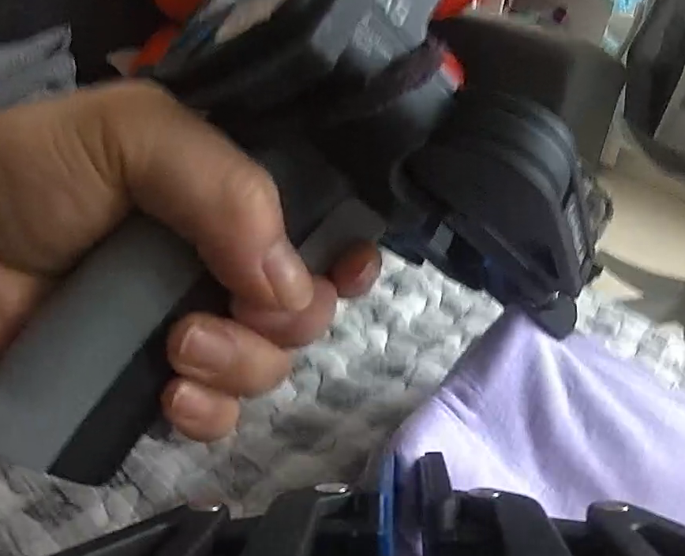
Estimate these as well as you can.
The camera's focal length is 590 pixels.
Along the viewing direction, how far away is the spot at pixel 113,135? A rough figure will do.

roughly 12 centimetres

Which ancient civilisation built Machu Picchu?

The Inca

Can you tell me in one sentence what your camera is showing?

A person's hand holds a dark grey handheld gripper device that is pinching a piece of lilac fabric over a chunky grey and white textured surface, with the tips of another black gripper at the bottom edge.

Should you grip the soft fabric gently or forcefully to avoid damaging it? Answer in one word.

Gently

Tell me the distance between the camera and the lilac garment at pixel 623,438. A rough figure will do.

roughly 21 centimetres

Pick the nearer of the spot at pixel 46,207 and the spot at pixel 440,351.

the spot at pixel 46,207

